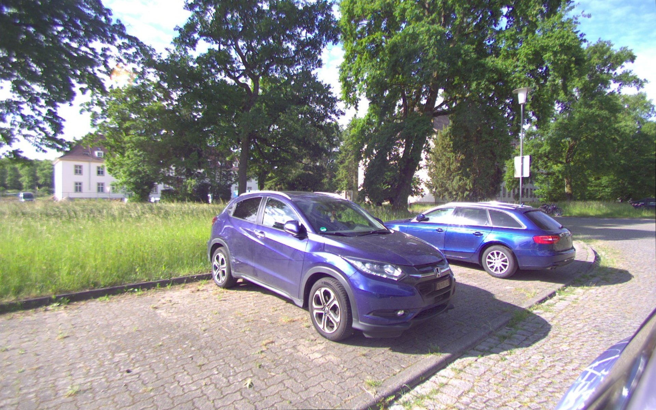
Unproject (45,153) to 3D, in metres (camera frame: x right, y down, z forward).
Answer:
(-19.36, -3.17, 23.62)

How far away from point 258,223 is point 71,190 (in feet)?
299

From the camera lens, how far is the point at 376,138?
26.8 m

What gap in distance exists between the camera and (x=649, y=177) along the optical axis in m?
50.4

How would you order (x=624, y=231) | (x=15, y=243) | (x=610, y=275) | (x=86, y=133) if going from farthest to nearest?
(x=86, y=133) > (x=624, y=231) > (x=610, y=275) > (x=15, y=243)

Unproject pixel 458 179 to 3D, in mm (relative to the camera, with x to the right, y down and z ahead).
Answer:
(16135, -2459, 40690)

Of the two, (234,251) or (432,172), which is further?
(432,172)

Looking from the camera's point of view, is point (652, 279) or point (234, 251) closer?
point (234, 251)

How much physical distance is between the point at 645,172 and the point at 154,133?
7395 centimetres

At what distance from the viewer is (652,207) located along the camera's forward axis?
99.5 ft

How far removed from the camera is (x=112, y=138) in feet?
143

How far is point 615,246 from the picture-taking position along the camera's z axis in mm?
11129

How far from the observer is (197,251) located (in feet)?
22.3

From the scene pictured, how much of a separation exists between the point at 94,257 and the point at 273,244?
335cm

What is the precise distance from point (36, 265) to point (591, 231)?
65.0 ft

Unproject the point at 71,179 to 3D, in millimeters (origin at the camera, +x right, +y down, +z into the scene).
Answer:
(-56903, -4586, 76630)

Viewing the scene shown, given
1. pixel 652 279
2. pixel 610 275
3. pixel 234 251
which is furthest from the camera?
pixel 610 275

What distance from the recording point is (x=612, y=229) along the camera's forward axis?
55.4 ft

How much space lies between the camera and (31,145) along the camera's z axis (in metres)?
22.7

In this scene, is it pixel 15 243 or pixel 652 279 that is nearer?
pixel 15 243

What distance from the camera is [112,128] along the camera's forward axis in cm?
4248

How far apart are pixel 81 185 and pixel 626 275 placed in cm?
9422

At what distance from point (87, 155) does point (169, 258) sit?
3557 inches
